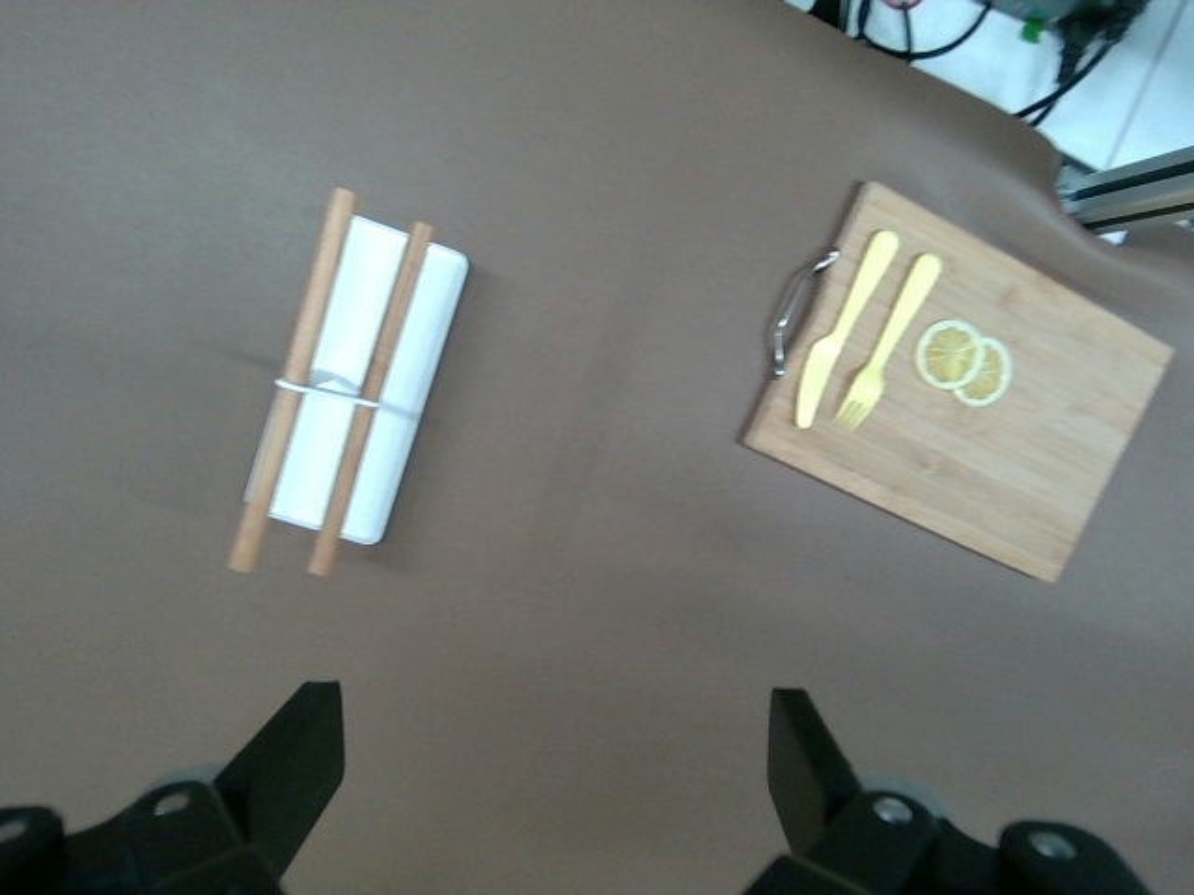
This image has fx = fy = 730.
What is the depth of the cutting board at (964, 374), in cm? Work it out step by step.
Actual size ~ 24.0 cm
Endpoints: (895, 513), (1021, 263)
Apparent size = sqrt((1021 - 895)**2 + (513 - 263)**2) = 280 px
Distance = focal length * actual size / apparent size = 730 * 24.0 / 280 = 62.6 cm
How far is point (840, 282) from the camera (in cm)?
59.4
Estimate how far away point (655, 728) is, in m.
0.641
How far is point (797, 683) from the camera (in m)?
0.655
